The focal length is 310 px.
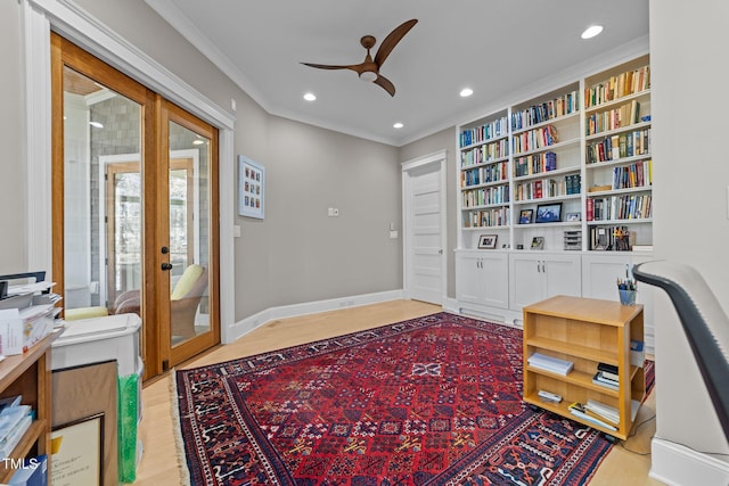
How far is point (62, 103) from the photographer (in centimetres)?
172

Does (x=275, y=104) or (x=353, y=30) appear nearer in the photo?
(x=353, y=30)

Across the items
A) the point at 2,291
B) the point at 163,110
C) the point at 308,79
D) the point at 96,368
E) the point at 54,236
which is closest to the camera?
the point at 2,291

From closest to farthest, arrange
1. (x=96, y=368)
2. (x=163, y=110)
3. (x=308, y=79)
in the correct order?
1. (x=96, y=368)
2. (x=163, y=110)
3. (x=308, y=79)

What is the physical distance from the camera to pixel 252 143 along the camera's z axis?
3.57 m

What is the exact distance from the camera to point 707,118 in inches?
46.8

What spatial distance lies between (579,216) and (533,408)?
2.34m

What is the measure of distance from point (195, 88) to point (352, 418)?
288 centimetres

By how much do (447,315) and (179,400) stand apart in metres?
3.09

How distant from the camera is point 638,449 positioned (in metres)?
1.48

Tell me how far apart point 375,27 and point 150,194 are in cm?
224

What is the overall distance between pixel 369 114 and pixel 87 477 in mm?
4263

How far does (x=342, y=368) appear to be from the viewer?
8.10 feet

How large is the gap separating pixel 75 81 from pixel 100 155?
1.42 feet

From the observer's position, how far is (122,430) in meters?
1.33

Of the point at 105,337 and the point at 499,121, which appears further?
the point at 499,121

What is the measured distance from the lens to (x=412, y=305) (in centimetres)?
479

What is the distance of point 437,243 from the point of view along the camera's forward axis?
4.87 metres

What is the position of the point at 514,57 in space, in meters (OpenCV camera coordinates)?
(1.47, -1.82, 3.02)

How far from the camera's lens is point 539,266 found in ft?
11.2

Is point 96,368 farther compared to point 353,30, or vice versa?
point 353,30

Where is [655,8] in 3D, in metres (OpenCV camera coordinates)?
(1.25, -1.01, 1.32)

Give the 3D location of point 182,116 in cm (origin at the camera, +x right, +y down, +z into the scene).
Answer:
(-156, -109, 264)
